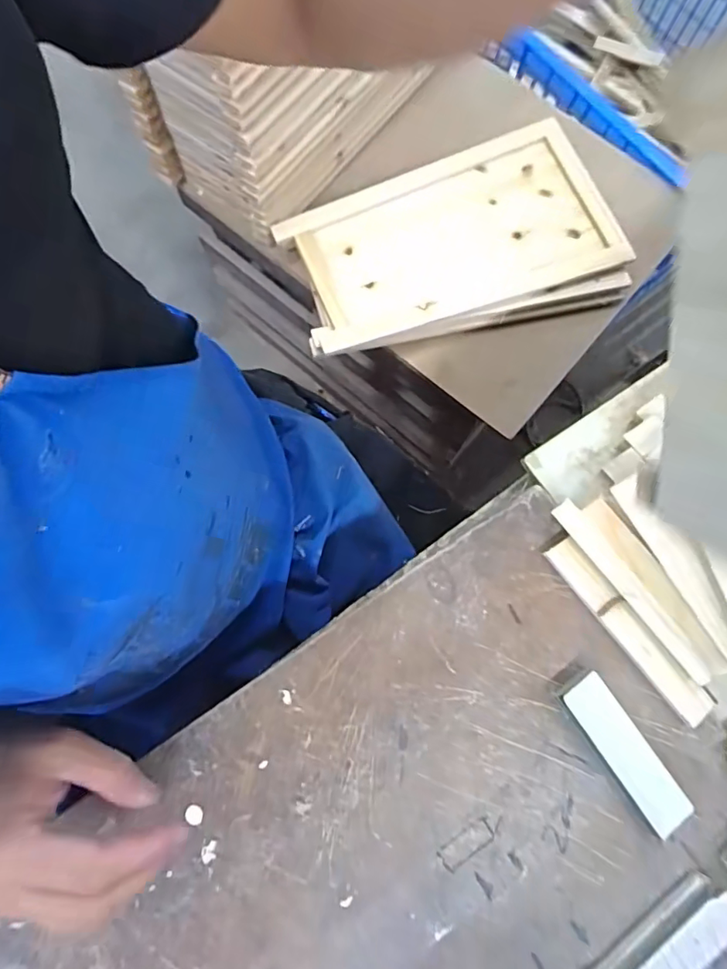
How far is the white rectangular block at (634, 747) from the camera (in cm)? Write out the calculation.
Edge pixels: (576, 684), (679, 826)
Real size: about 12.5 cm
Apparent size = sqrt((679 - 576)^2 + (826 - 684)^2) = 175 px
Focal length: about 530 px
Depth = focal length * real size / apparent size = 530 * 12.5 / 175 = 37.9 cm
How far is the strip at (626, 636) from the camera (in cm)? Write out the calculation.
Edge pixels: (552, 546), (706, 718)
Real size: about 17.0 cm
Apparent size = sqrt((706 - 552)^2 + (718 - 546)^2) = 231 px
Depth = focal length * real size / apparent size = 530 * 17.0 / 231 = 39.0 cm
